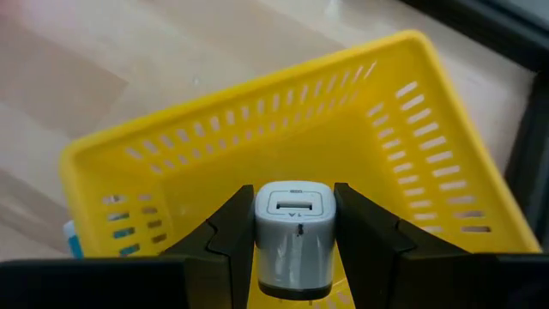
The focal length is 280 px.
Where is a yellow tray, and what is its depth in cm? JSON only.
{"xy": [353, 119], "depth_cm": 16.8}
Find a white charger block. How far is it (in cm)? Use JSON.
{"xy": [294, 202], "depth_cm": 9.6}
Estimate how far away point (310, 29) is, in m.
0.180
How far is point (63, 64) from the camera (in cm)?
16.1
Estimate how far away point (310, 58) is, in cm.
17.6
